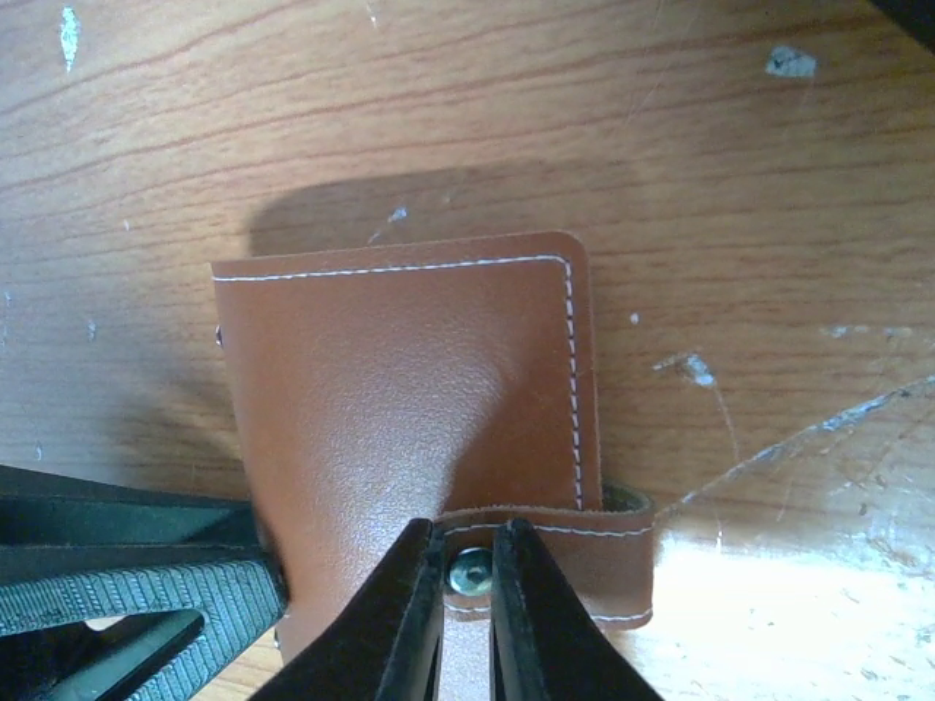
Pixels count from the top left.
Question: Up or down from the gripper's aim in the wrist cam: how far to the brown card holder at [414, 380]? Tell me briefly.
Answer: Moving 0.9 inches up aligns it.

Question: Up or down from the gripper's aim in the wrist cam: how far to the silver stud at [472, 565]? Tell me briefly.
Answer: Moving 0.1 inches down aligns it.

Question: is the gripper right of the brown card holder at [414, 380]
Answer: yes

